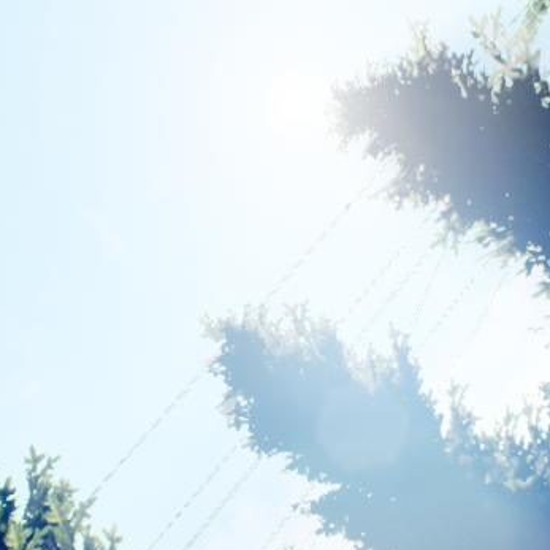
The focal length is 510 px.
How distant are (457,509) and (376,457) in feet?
3.77

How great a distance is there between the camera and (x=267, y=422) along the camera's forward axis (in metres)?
7.30

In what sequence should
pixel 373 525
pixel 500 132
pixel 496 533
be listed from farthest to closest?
pixel 500 132, pixel 373 525, pixel 496 533

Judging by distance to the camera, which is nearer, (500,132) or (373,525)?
(373,525)

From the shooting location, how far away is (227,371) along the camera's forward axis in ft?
27.0

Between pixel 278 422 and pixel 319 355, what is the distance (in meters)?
1.30

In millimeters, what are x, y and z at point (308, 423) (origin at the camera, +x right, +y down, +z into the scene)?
(464, 1959, 6385)

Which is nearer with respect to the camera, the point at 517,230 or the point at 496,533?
the point at 496,533

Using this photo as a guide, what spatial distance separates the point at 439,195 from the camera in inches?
391

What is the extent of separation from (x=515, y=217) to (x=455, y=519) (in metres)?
5.32

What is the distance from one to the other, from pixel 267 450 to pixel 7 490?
14.0ft

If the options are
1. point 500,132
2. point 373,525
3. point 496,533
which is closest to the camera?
point 496,533

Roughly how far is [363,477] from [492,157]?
549cm

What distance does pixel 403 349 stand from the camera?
696cm

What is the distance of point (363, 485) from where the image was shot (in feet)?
20.5

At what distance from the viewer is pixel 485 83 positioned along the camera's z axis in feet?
30.0

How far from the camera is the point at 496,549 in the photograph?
483 cm

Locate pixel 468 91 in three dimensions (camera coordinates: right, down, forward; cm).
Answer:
(336, -306, 880)

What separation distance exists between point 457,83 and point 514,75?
1518 mm

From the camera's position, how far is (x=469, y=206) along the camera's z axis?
932cm

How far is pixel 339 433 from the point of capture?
6.60 meters

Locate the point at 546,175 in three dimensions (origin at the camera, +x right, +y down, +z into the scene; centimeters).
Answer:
(449, -161, 810)
